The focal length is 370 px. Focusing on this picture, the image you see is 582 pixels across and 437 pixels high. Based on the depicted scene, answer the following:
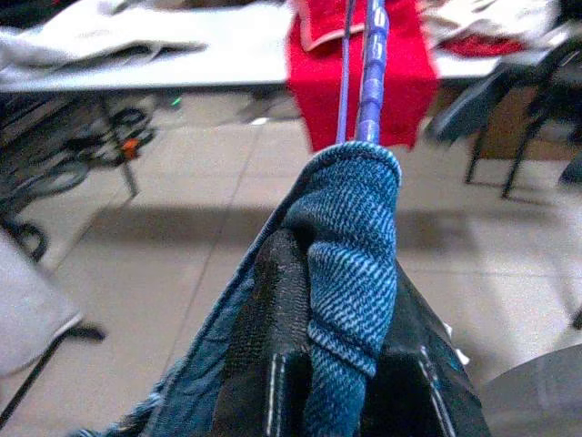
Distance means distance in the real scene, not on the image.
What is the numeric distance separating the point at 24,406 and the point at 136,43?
0.845 m

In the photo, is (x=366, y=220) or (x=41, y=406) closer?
(x=366, y=220)

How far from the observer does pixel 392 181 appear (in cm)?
7.2

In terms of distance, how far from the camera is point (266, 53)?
706 mm

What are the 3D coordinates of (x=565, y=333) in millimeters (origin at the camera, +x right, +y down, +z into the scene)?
(672, 280, 899)

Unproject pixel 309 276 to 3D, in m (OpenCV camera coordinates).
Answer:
(0.003, 0.010, 0.066)

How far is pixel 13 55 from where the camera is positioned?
2.213ft

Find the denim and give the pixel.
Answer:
[350,247]

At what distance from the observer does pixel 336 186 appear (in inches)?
2.86

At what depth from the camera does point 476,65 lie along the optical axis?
1.960 ft

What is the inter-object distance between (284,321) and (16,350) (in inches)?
42.71

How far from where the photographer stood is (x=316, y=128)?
25.28 inches

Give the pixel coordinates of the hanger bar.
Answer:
(373,55)

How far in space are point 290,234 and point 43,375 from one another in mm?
1070

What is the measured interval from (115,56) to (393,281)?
0.844 m

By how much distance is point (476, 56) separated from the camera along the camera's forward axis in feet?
1.991

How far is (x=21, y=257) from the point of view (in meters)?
0.833
